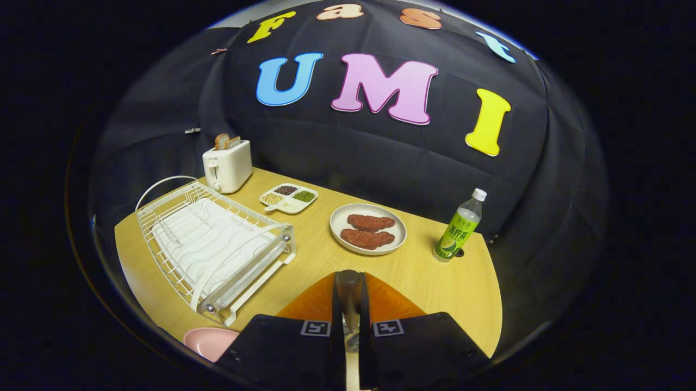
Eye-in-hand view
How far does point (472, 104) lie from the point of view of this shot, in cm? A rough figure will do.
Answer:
approximately 41 cm
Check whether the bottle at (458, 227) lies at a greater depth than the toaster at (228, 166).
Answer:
no
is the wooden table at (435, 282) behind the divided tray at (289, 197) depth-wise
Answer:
no
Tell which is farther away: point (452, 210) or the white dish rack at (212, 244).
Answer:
point (452, 210)
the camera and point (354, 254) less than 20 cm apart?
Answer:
no
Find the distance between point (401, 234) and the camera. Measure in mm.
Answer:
approximately 423 mm
